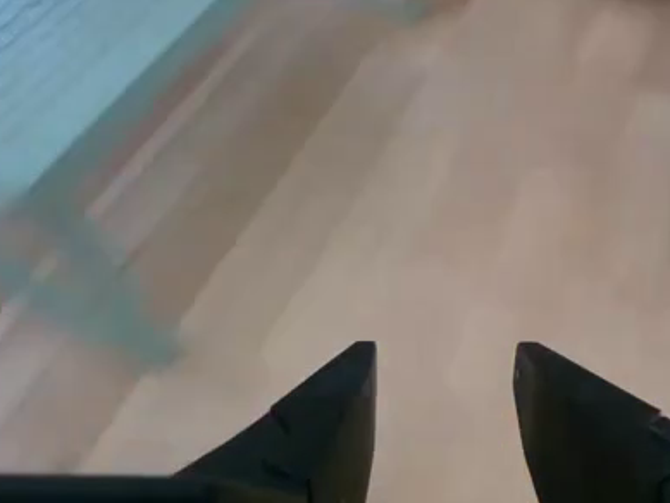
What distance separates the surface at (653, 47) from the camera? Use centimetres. around 40.3 centimetres
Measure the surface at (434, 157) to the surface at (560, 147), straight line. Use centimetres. around 8.5 centimetres
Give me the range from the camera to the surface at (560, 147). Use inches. around 14.2 inches
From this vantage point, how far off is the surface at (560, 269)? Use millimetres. around 315 millimetres
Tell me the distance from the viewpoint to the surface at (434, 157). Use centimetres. around 36.2 centimetres
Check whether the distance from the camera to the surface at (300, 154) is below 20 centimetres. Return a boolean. false
